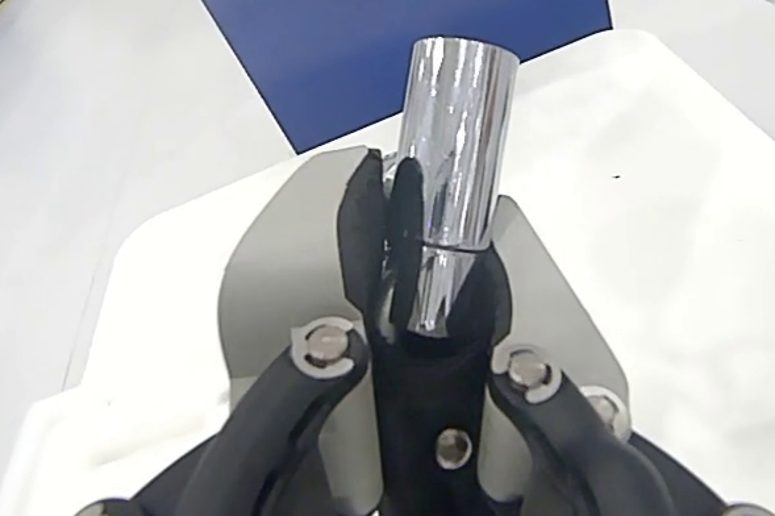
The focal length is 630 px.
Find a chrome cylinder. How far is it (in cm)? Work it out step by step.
Position in the image: (459, 94)
Edges: (421, 333), (468, 39)
Apparent size = √((468 − 421)² + (333 − 39)²) = 298 px
True size ≈ 5.1 cm
Depth = focal length × true size ÷ apparent size = 630 × 5.1 ÷ 298 = 10.8 cm
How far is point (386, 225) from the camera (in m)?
0.112
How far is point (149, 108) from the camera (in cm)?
240.0
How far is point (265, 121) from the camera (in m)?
2.018
